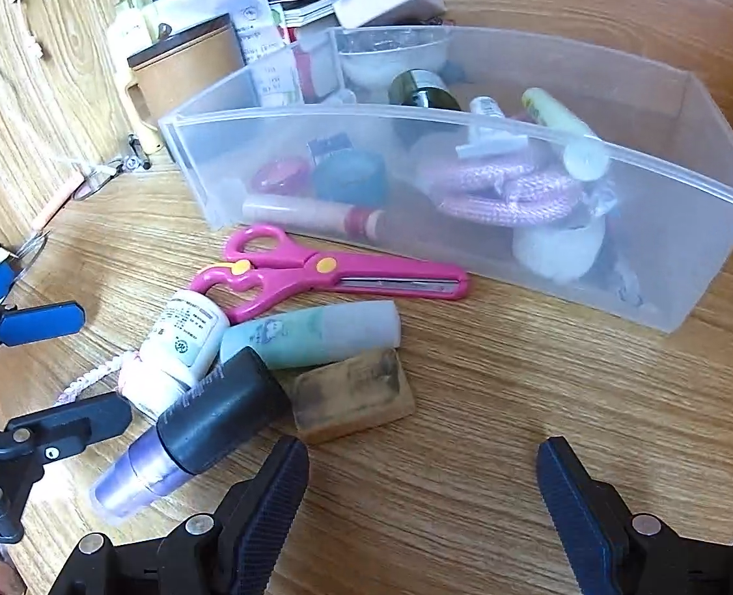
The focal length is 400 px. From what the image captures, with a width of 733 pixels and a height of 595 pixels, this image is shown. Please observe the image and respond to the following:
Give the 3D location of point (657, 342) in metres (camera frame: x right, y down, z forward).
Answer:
(0.115, 0.015, 0.129)

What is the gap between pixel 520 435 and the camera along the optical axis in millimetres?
119

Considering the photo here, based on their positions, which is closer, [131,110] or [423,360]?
[423,360]

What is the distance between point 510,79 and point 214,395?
251 millimetres

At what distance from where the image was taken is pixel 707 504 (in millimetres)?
83

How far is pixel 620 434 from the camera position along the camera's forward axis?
11.0 cm

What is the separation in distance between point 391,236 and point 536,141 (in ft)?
0.267

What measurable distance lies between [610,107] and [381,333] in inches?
8.31

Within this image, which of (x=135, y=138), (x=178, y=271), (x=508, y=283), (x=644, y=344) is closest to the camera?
(x=644, y=344)

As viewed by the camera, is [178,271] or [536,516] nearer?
[536,516]

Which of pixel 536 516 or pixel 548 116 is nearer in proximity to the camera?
pixel 536 516

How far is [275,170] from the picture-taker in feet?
0.575

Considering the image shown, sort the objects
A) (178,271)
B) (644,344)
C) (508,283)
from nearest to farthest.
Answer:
(644,344) < (508,283) < (178,271)

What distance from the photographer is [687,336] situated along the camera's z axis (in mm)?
127

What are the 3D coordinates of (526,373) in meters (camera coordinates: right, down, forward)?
(0.057, 0.027, 0.134)

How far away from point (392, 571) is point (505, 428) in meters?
0.059

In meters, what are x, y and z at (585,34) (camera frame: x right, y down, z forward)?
(0.177, -0.239, 0.256)

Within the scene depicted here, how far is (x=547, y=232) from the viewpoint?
0.433ft

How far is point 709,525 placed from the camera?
0.079 metres

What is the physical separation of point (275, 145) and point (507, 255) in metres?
0.107

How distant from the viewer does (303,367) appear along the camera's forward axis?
5.92 inches

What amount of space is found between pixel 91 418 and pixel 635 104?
1.063 ft

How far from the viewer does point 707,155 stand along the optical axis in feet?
0.395
